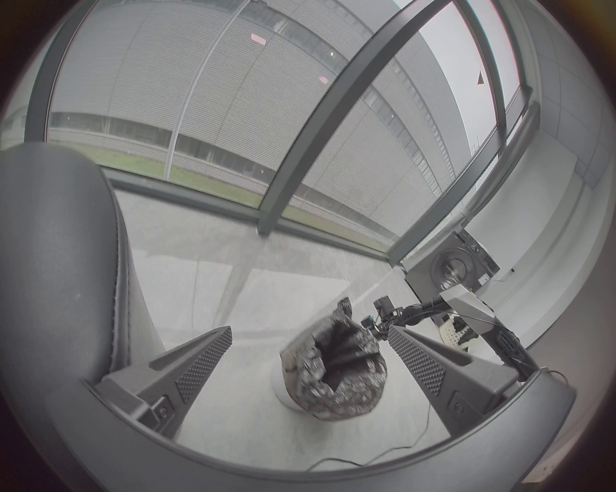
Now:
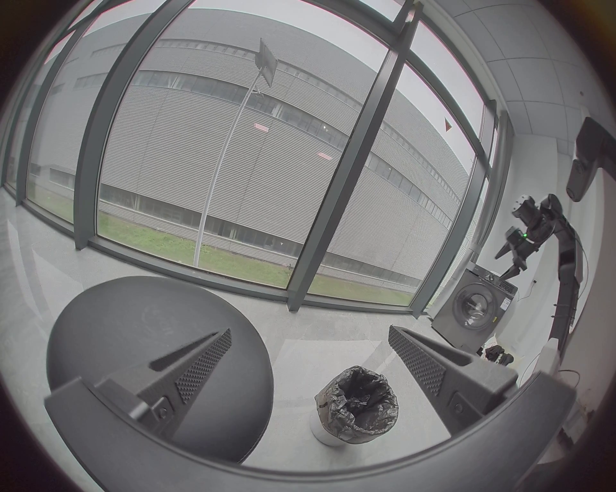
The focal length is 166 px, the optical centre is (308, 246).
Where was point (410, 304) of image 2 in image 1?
[388, 253]
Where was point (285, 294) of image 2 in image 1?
[255, 214]
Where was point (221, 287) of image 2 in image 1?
[176, 199]
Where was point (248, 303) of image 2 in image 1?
[208, 221]
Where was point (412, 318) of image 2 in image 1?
[388, 266]
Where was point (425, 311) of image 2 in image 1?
[401, 263]
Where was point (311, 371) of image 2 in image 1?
[278, 311]
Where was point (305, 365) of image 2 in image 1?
[271, 302]
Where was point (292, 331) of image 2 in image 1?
[260, 258]
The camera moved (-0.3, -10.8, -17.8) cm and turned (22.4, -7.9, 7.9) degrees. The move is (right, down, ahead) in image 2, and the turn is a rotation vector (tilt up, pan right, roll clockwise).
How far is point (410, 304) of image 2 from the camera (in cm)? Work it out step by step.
Match in image 1: (388, 253)
Lens distortion: too large to triangulate
Depth by eye ≈ 165.3 cm
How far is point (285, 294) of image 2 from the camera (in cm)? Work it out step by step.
Match in image 1: (255, 214)
Lens distortion: small
Without the rotation = (255, 214) rotated by (-22.4, 7.9, -7.9) degrees = (280, 286)
Parallax in y = 286 − 294 = -8 px, too small to triangulate
Depth by eye ≈ 102.8 cm
